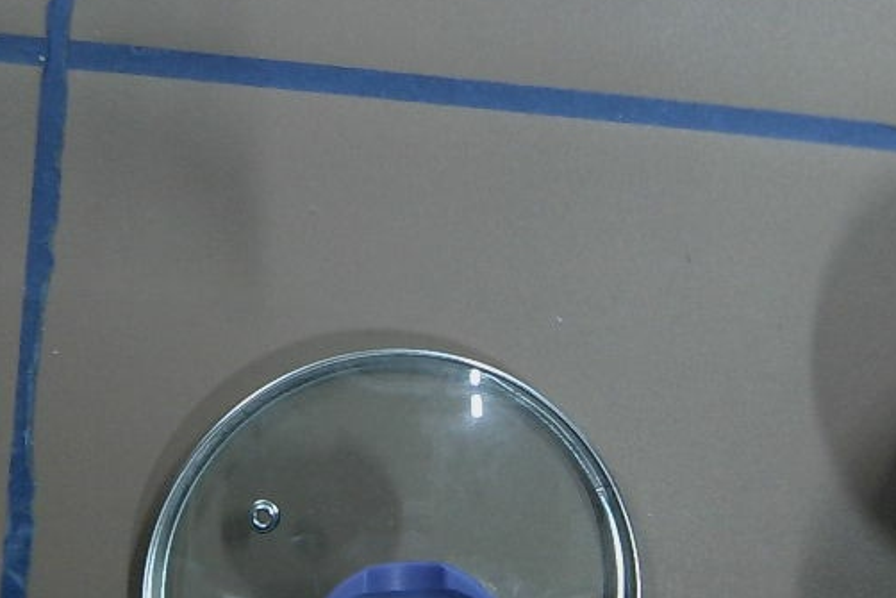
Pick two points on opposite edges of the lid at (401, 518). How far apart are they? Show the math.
Actual size ≈ 16.6 cm
Endpoints: (159, 518), (625, 518)
Size in the image = 625 - 159 = 466 px
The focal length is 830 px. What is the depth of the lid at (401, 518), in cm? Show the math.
Depth = focal length · actual size / size in the image = 830 · 16.6 / 466 = 29.6 cm
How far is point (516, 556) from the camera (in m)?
0.299
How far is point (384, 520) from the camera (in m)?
0.296
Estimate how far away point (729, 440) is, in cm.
30.5
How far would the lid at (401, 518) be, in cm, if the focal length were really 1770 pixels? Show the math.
Depth = focal length · actual size / size in the image = 1770 · 16.6 / 466 = 63.1 cm
